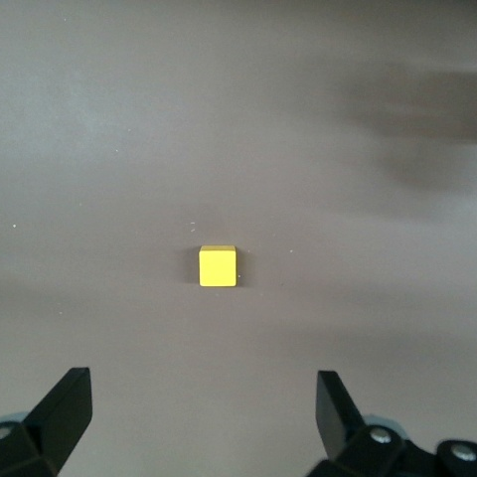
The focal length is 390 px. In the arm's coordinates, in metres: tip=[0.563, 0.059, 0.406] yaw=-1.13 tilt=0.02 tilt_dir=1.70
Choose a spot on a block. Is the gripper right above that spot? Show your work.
Block: at (218, 258)
Going straight down, the gripper lands at: (227, 254)
Offset right in the picture ≈ -0.012 m
Offset up in the picture ≈ -0.005 m
Picture right, in the arm's axes = (cos(yaw), sin(yaw)) = (cos(-1.13), sin(-1.13)) = (0.427, -0.904)
Picture up, in the arm's axes = (-sin(yaw), cos(yaw)) = (0.904, 0.427)
Move = offset right * picture right + offset up * picture up = -0.012 * (0.427, -0.904) + (-0.005) * (0.904, 0.427) = (-0.010, 0.009) m
Goal = tip + move = (0.563, 0.059) + (-0.010, 0.009) = (0.553, 0.068) m
Distance to move = sqrt((-0.010)^2 + 0.009^2) = 0.013 m
Lined up (within 0.02 m)? 0.013 < 0.02, so yes
